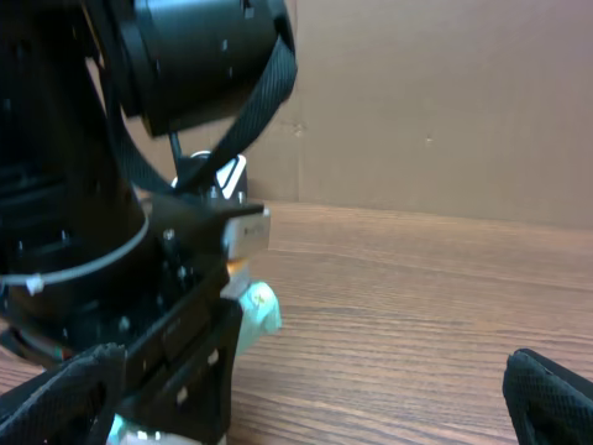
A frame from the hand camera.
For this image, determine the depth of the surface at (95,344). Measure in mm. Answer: 146
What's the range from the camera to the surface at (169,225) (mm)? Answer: 194
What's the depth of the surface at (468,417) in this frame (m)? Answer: 0.288
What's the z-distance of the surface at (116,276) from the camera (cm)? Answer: 15.5
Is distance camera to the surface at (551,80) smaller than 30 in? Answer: Yes
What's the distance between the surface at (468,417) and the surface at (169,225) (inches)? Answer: 10.0
